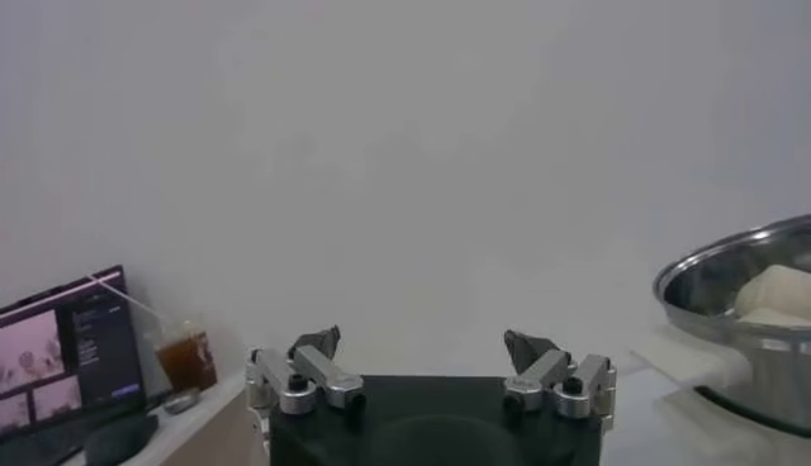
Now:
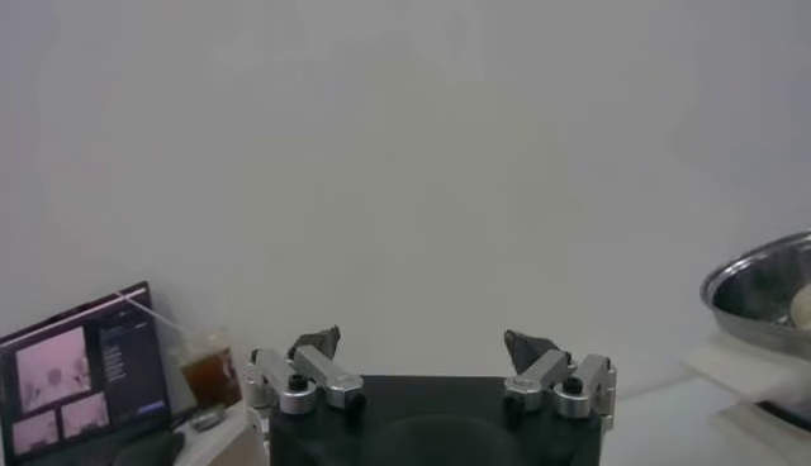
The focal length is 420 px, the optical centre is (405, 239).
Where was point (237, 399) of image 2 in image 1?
[212, 383]
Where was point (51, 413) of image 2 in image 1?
[23, 396]
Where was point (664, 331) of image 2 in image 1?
[628, 321]
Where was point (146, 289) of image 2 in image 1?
[120, 273]
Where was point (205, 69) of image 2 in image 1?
[182, 51]
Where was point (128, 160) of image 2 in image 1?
[102, 141]
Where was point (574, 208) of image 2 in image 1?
[546, 201]
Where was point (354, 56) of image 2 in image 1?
[333, 43]
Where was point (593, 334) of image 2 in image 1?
[561, 324]
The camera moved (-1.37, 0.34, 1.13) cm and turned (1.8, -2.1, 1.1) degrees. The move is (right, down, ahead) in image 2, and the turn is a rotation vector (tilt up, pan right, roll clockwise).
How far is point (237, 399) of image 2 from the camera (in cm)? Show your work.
In image 1: (212, 383)
Lens distortion: small
With the camera's turn undone = (212, 383) rotated by (-1.8, 2.1, -1.1) degrees = (231, 399)
Disparity in x = 231 − 237 = -6 px, too small to triangulate
Estimated depth ≈ 69.2 cm
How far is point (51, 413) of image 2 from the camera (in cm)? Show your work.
In image 1: (23, 396)
Lens distortion: small
With the camera's turn undone = (23, 396) rotated by (-1.8, 2.1, -1.1) degrees = (49, 413)
Disparity in x = 49 − 51 = -2 px, too small to triangulate
Estimated depth ≈ 77.4 cm
